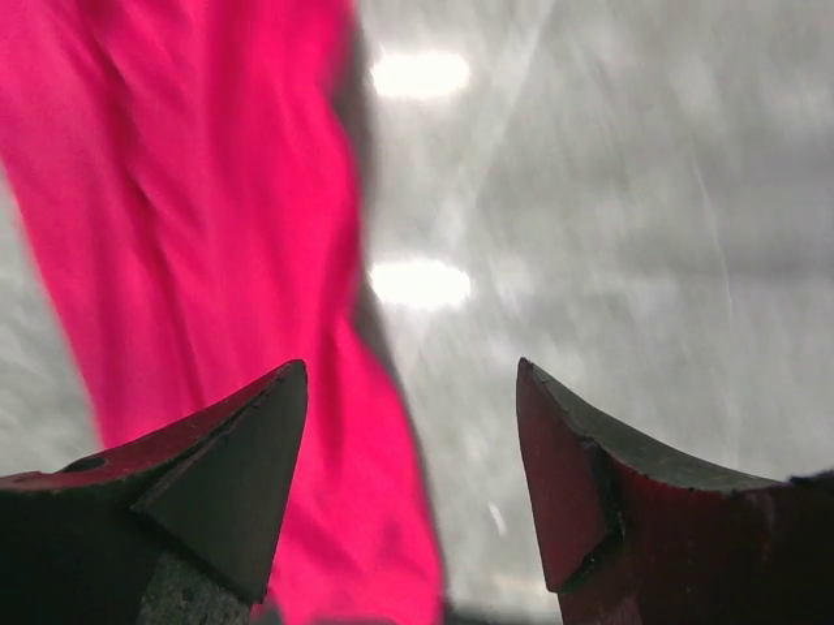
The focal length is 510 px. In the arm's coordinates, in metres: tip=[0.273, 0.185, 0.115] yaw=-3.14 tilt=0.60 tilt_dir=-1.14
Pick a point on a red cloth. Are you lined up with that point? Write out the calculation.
Red cloth: pixel (180, 168)
Where the gripper would land if lowered vertically: (478, 279)
Error right in the image ≈ -0.145 m
Error up in the image ≈ 0.051 m
Image right, in the arm's axes = (cos(yaw), sin(yaw)) = (cos(-3.14), sin(-3.14)) = (-1.000, -0.002)
Image up, in the arm's axes = (-sin(yaw), cos(yaw)) = (0.002, -1.000)
Move = error right * image right + error up * image up = -0.145 * (-1.000, -0.002) + 0.051 * (0.002, -1.000) = (0.145, -0.051) m
New position = tip + move = (0.273, 0.185) + (0.145, -0.051) = (0.418, 0.134) m
Length of the move = sqrt(0.145^2 + (-0.051)^2) = 0.154 m
Lined up (within 0.02 m)? 0.154 >= 0.02, so no
